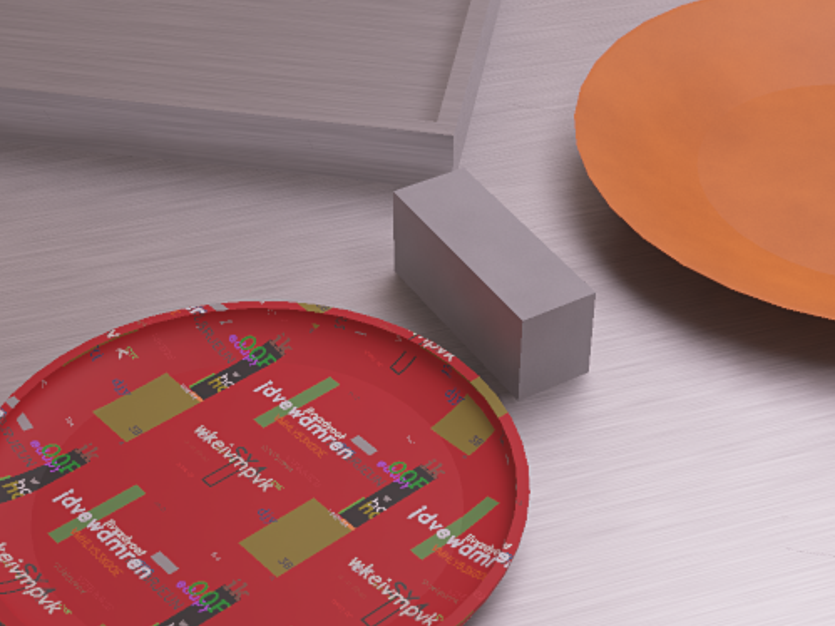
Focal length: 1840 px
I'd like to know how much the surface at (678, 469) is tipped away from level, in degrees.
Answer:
0 degrees
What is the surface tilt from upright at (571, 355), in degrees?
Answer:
0 degrees
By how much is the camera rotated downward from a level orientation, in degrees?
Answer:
39 degrees
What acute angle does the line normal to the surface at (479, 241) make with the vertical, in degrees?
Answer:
0 degrees
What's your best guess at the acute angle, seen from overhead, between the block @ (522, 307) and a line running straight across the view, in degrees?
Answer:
59 degrees
